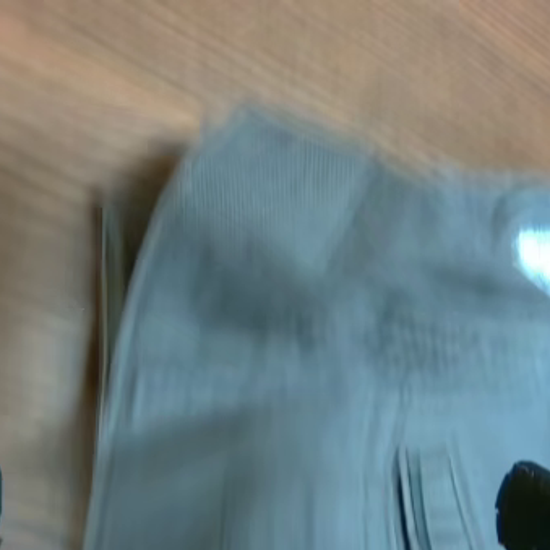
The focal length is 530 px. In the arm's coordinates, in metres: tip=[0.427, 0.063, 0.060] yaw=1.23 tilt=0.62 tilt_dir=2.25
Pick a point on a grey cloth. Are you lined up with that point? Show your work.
Grey cloth: at (354, 364)
Spot straight below the gripper: (169, 417)
Offset right in the image ≈ 0.064 m
Offset up in the image ≈ 0.015 m
Image right, in the arm's axes = (cos(yaw), sin(yaw)) = (cos(1.23), sin(1.23)) = (0.334, 0.942)
Image up, in the arm's axes = (-sin(yaw), cos(yaw)) = (-0.942, 0.334)
Move = offset right · image right + offset up · image up = 0.064 · (0.334, 0.942) + 0.015 · (-0.942, 0.334) = (0.007, 0.065) m
Target = tip + move = (0.427, 0.063) + (0.007, 0.065) = (0.434, 0.128) m
Length of the move = √(0.007² + 0.065²) = 0.065 m
Lined up (within 0.02 m)? 0.065 ≥ 0.02, so no
